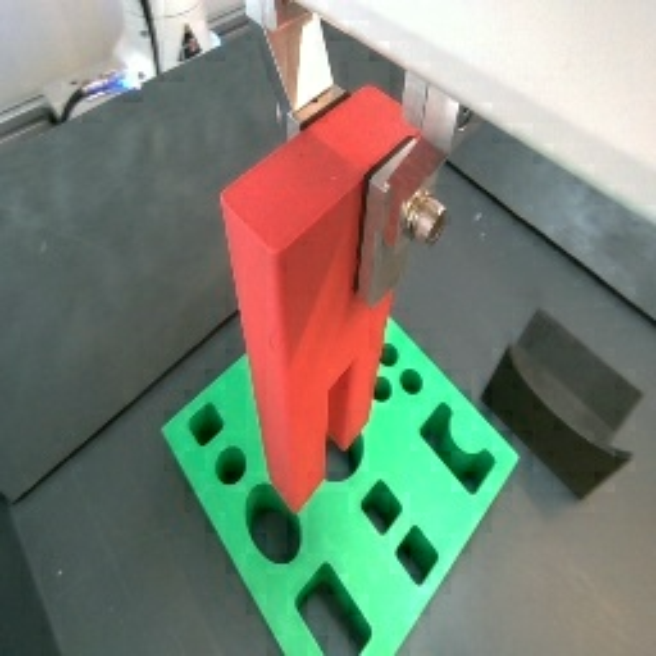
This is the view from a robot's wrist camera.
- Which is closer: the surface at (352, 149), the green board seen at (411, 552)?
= surface at (352, 149)
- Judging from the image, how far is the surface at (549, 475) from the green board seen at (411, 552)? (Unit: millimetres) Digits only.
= 166
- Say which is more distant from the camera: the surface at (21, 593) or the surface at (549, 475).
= surface at (549, 475)
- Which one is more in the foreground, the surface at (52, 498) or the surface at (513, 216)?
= surface at (52, 498)
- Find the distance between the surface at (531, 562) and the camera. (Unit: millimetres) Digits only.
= 367
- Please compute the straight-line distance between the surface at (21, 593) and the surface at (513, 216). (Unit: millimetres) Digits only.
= 655
